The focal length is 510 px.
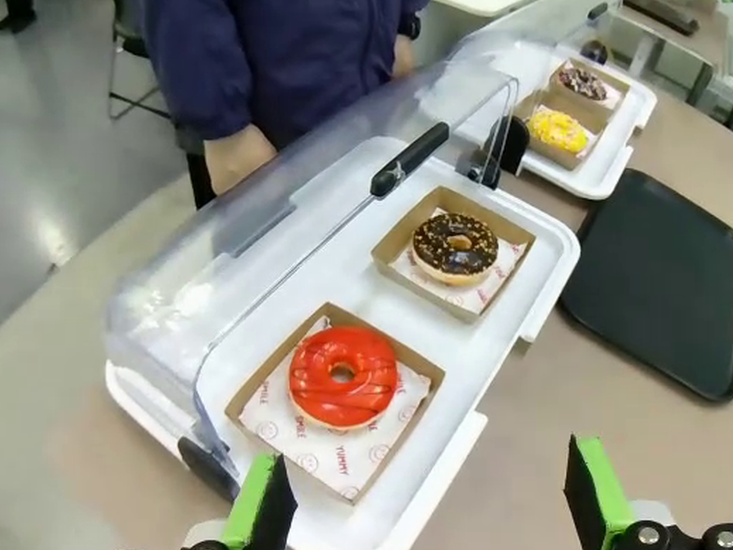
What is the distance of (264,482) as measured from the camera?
0.121 m

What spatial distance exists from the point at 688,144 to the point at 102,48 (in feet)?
9.342

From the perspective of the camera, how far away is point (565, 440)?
43.6 cm

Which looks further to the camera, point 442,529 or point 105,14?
point 105,14

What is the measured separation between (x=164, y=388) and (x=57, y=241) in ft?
4.871

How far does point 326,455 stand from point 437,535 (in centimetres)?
11.4

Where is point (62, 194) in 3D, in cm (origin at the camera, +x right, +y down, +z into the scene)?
(-114.8, -32.5, 168.5)

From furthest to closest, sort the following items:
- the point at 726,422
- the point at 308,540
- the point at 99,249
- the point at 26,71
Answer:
1. the point at 26,71
2. the point at 99,249
3. the point at 726,422
4. the point at 308,540

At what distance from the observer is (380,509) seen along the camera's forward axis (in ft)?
1.250

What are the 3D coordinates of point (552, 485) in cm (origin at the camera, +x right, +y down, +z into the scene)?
(16.6, 18.7, 40.6)

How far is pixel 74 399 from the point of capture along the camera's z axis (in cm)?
43.4

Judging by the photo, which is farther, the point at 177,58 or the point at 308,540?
the point at 177,58

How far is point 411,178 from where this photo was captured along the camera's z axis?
64.0 centimetres

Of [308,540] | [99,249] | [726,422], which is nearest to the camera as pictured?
[308,540]

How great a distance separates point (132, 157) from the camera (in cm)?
182.0

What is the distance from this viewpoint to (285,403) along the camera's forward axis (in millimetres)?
439

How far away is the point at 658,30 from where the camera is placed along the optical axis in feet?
3.866

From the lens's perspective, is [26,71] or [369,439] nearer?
[369,439]

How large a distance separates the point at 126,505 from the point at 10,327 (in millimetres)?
265

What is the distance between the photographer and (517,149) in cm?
65.3

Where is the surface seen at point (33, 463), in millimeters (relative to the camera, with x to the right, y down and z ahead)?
(-319, 166, 387)

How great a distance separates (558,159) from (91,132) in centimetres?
197.2

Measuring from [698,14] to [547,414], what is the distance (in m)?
1.838
